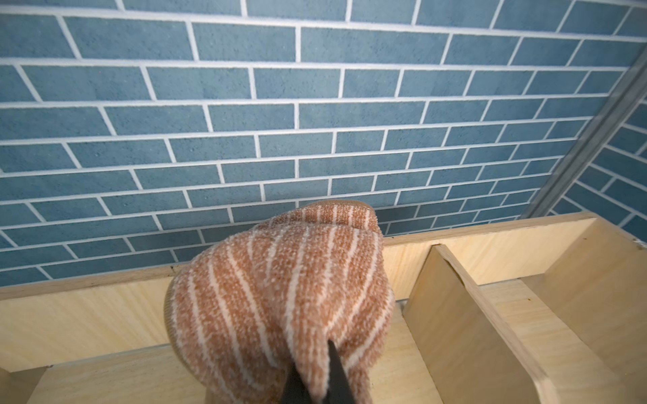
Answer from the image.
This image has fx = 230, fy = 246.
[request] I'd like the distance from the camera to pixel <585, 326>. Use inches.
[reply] 9.8 in from the camera.
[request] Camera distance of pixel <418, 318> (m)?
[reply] Roughly 0.234 m.
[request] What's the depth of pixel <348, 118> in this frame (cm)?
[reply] It's about 35.3 cm away.
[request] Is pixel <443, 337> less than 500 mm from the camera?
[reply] Yes.
